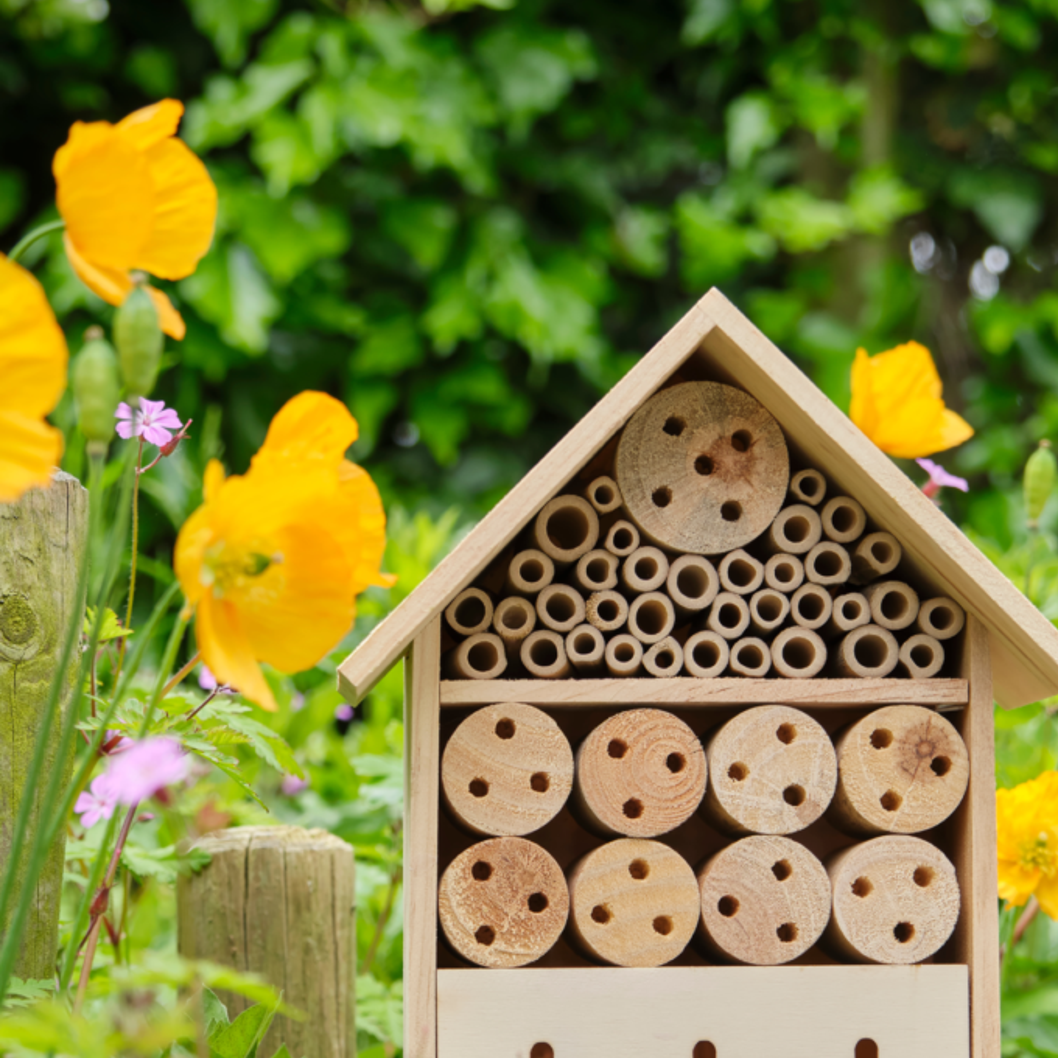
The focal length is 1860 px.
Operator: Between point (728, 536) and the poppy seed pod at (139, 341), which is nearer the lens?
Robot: Going with the poppy seed pod at (139, 341).
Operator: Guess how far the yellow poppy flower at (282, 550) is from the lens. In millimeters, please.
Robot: Its depth is about 506 mm.
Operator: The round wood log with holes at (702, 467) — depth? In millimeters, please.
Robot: It's roughly 656 mm from the lens.
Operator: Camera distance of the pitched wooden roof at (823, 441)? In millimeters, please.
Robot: About 640 mm.
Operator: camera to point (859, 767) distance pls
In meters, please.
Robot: Estimated at 0.644 m.
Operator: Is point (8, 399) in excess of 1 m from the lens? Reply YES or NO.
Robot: NO
